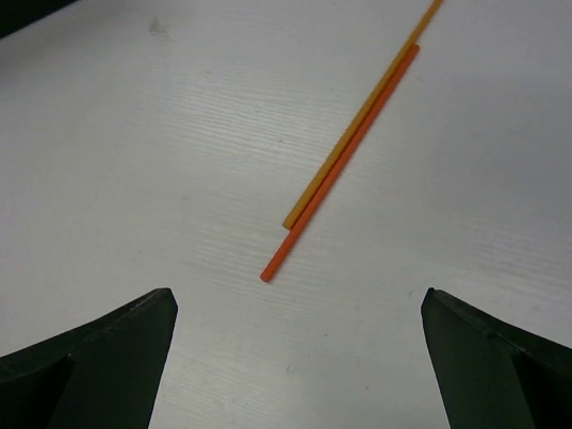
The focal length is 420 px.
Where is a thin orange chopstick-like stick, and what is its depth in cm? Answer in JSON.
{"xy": [283, 251], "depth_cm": 28.7}
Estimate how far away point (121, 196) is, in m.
0.321
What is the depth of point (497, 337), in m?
0.095
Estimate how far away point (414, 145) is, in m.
0.272
